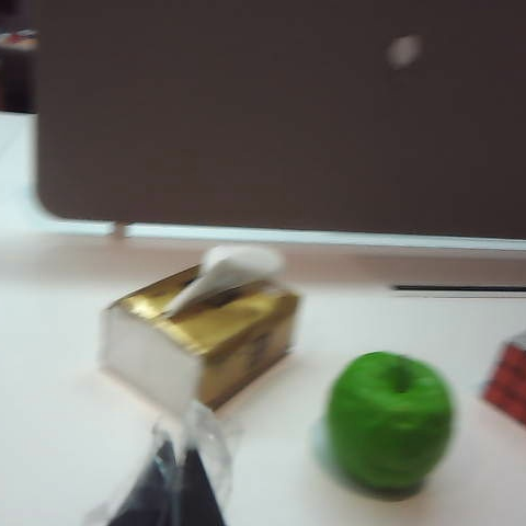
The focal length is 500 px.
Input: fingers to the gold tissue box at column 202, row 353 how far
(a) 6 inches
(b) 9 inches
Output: b
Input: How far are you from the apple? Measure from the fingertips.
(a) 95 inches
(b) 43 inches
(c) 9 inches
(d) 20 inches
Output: c
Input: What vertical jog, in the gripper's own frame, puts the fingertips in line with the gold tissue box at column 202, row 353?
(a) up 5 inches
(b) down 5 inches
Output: b
